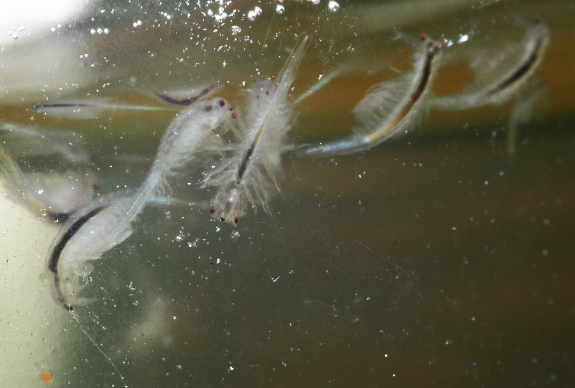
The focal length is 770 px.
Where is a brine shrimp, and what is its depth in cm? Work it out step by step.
Position in the image: (257, 146)
Opposite edges: (226, 221), (303, 34)
Apparent size = sqrt((303 - 226)**2 + (221 - 34)**2) = 202 px
Physical size ~ 1.0 cm
Distance from the camera = focal length * physical size / apparent size = 770 * 1.0 / 202 = 3.8 cm
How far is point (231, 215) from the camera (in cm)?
3.8
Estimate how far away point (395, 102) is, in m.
0.036
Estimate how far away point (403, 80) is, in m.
0.036
